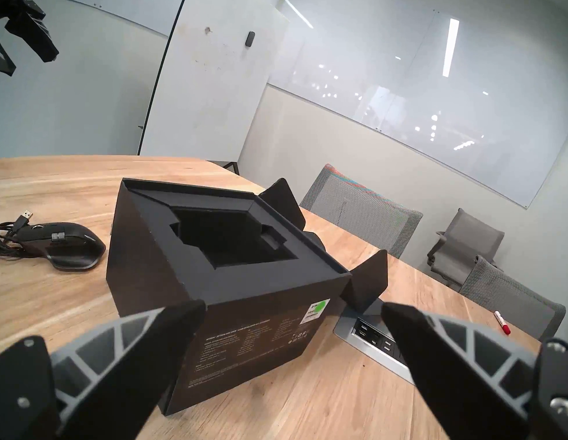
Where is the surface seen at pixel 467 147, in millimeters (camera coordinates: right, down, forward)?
(1575, -638, 2251)

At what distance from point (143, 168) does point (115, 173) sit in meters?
0.110

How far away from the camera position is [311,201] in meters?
1.180

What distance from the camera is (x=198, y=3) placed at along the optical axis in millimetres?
1754

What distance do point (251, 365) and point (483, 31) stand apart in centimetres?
304.6

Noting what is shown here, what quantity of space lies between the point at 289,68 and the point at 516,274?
2.936 meters

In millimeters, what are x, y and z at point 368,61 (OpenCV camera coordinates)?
(783, -1480, 2495)

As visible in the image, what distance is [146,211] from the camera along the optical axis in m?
0.300

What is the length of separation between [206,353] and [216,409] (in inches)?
3.92

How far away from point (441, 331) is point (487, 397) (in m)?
0.024

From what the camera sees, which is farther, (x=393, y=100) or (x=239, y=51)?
(x=393, y=100)

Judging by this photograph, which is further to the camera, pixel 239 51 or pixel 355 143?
pixel 355 143

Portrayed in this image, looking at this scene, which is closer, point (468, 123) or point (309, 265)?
point (309, 265)

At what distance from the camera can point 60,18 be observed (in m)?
1.304

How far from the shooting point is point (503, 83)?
204.4 cm

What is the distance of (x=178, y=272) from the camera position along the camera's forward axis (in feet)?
0.753

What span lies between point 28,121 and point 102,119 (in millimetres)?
528

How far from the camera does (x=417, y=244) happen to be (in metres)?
2.546

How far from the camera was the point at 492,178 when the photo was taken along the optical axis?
7.213ft

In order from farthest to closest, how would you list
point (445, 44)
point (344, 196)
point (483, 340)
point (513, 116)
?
point (445, 44), point (513, 116), point (344, 196), point (483, 340)

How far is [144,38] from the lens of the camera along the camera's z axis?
72.95 inches

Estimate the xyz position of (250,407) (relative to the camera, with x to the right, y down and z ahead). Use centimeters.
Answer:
(-3.9, 21.1, 29.5)

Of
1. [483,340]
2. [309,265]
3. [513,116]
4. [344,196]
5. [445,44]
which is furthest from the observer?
[445,44]
